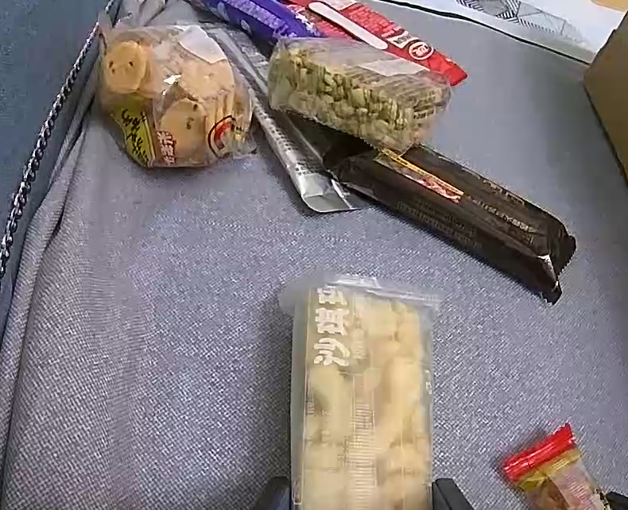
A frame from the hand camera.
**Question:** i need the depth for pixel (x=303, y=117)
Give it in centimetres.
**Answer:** Maybe 26.3 centimetres.

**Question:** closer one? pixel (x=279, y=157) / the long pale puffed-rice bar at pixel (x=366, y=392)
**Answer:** The long pale puffed-rice bar at pixel (x=366, y=392) is closest.

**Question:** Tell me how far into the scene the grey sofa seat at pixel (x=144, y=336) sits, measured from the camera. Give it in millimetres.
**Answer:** 192 millimetres.

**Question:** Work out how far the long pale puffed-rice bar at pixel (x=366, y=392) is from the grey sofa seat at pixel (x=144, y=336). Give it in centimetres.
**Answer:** Around 8.2 centimetres.

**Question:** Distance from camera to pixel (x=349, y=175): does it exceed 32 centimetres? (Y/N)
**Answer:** N

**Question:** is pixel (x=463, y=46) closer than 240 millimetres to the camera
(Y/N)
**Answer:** N

